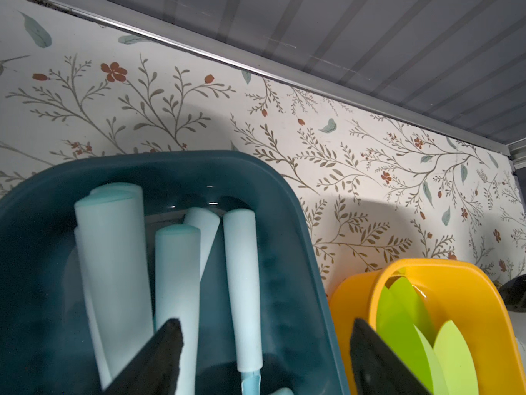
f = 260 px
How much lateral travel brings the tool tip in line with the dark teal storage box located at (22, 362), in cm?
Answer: left by 12.5 cm
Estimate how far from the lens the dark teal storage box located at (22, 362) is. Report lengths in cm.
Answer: 13.4 cm
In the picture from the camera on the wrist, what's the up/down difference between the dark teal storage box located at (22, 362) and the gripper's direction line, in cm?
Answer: down by 4.9 cm
